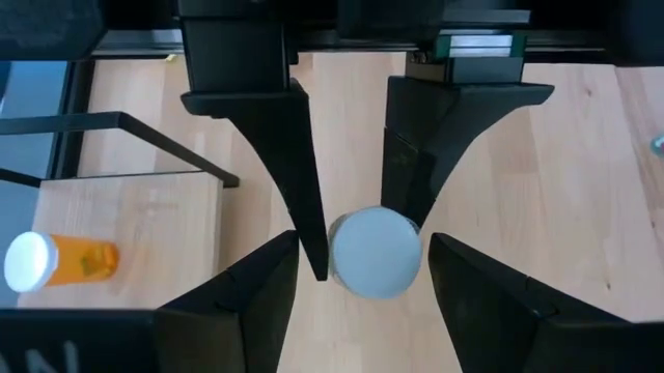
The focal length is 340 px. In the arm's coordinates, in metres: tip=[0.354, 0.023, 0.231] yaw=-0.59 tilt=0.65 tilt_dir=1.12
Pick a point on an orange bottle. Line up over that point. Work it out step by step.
Orange bottle: pixel (49, 259)
Going straight down, the gripper lands at: (365, 247)
Error right in the image ≈ -0.243 m
Error up in the image ≈ 0.009 m (measured in the arm's xy plane; from this camera angle, the point appears below the landing spot)
Image right, in the arm's axes = (cos(yaw), sin(yaw)) = (cos(-0.59), sin(-0.59)) = (0.831, -0.556)
Image up, in the arm's axes = (-sin(yaw), cos(yaw)) = (0.556, 0.831)
Move = error right * image right + error up * image up = -0.243 * (0.831, -0.556) + 0.009 * (0.556, 0.831) = (-0.197, 0.143) m
New position = tip + move = (0.354, 0.023) + (-0.197, 0.143) = (0.157, 0.166) m
Distance to move = sqrt((-0.197)^2 + 0.143^2) = 0.243 m
Lined up to begin with (within 0.02 m)? 0.243 >= 0.02, so no
